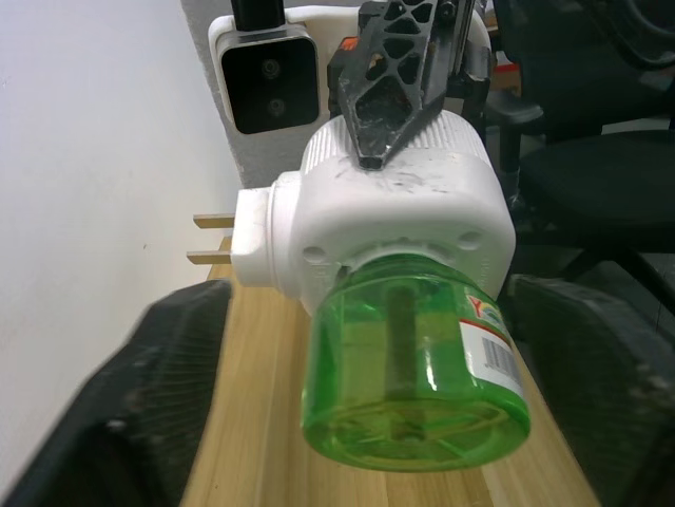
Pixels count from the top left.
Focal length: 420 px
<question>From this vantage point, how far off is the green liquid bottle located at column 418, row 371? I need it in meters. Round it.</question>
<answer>0.07 m</answer>
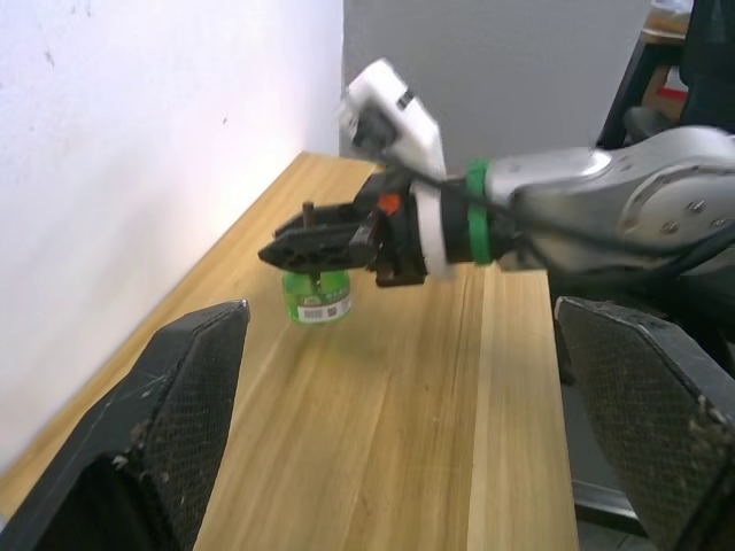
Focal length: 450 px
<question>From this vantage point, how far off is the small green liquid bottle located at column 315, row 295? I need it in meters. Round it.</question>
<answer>0.27 m</answer>
